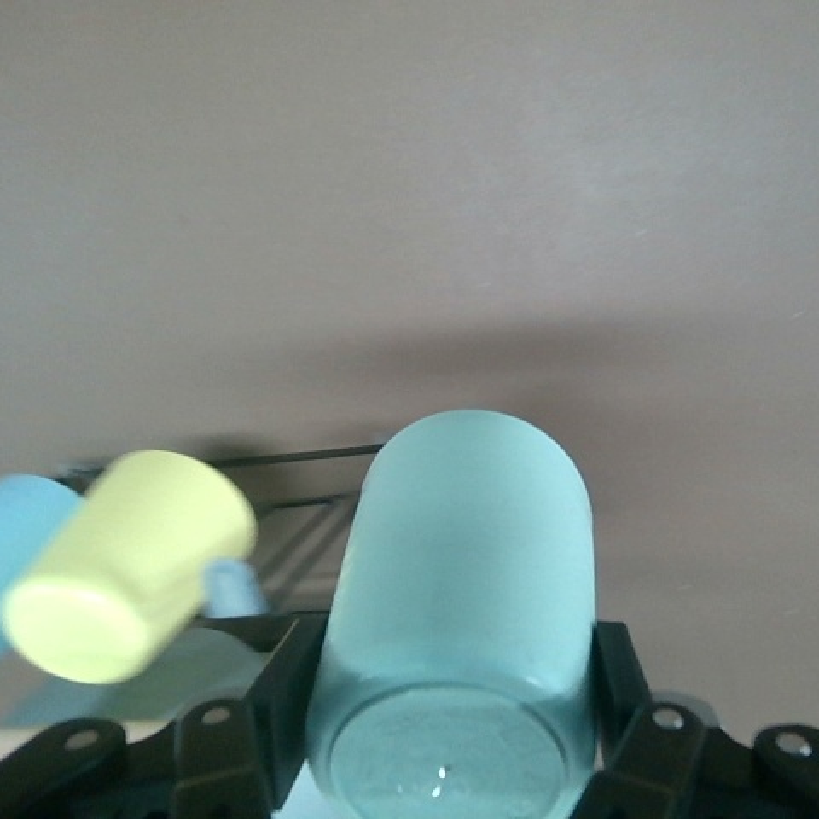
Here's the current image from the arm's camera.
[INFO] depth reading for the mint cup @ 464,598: 12.6 centimetres
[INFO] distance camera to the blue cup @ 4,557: 28.9 centimetres
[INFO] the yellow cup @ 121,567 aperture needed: 6.5 centimetres
